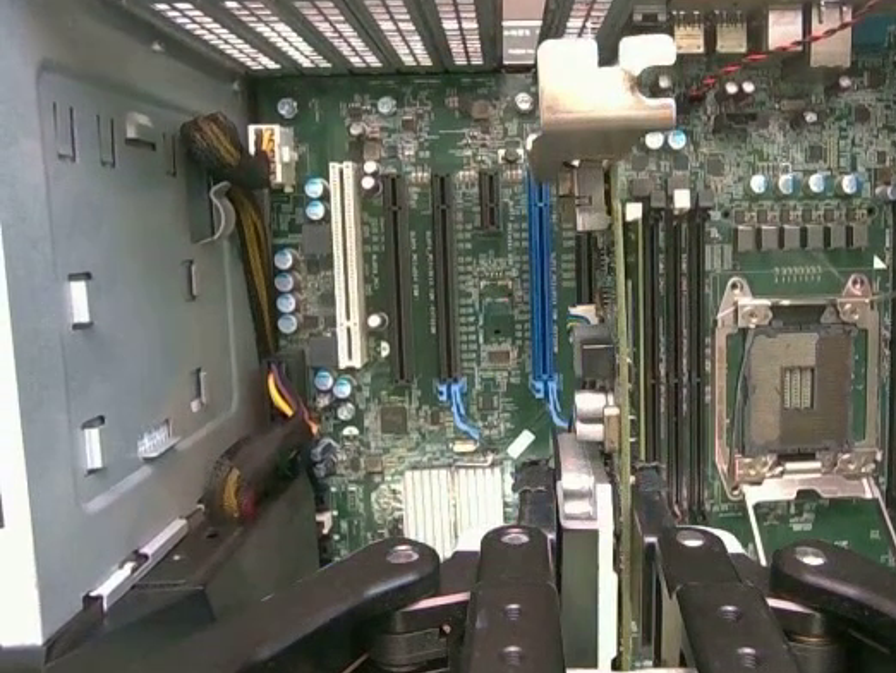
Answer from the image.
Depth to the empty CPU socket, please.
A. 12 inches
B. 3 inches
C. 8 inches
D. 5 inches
A. 12 inches
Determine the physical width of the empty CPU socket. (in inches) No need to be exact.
2 inches
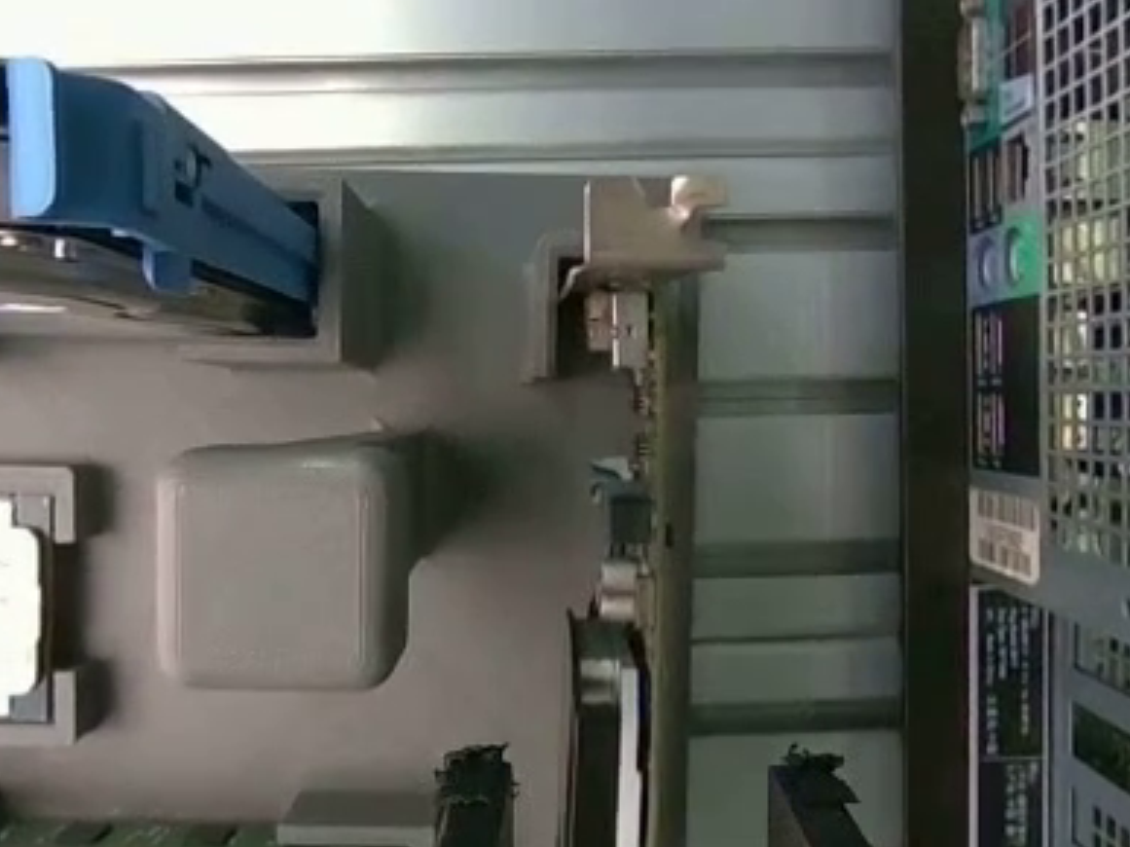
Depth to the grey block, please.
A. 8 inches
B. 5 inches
B. 5 inches
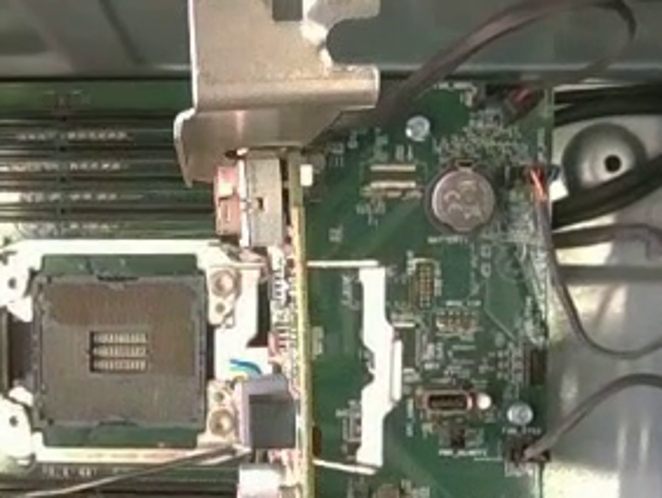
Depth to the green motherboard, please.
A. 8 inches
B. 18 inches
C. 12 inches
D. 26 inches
C. 12 inches
